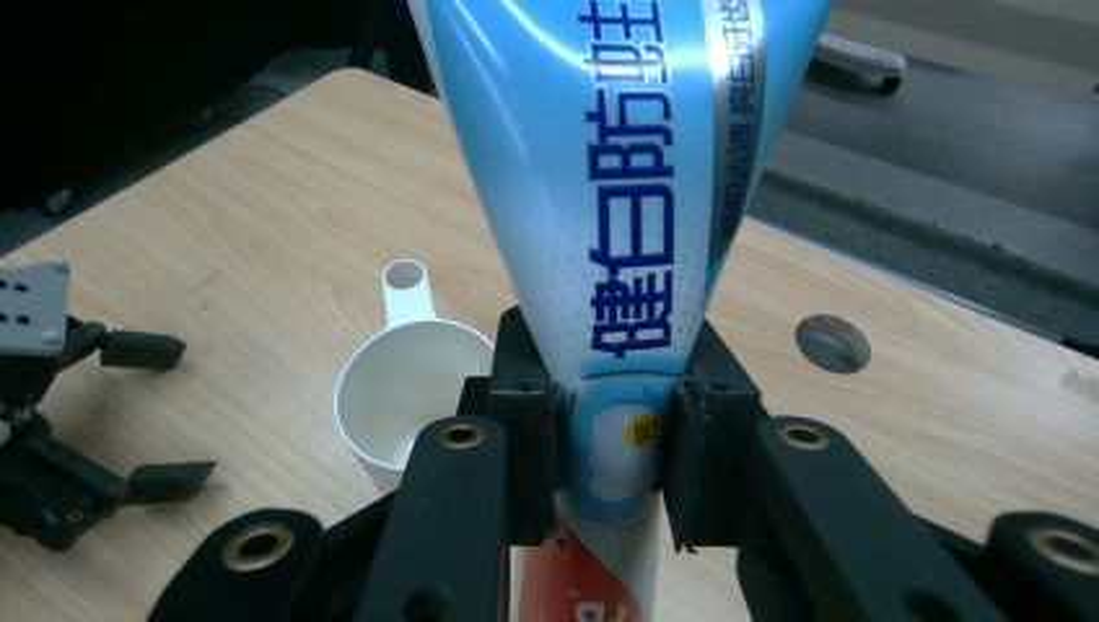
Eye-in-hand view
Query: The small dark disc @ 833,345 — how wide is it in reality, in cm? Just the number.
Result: 4.9
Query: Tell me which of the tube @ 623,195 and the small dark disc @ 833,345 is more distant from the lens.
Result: small dark disc
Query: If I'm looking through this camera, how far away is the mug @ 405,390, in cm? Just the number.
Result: 29.6
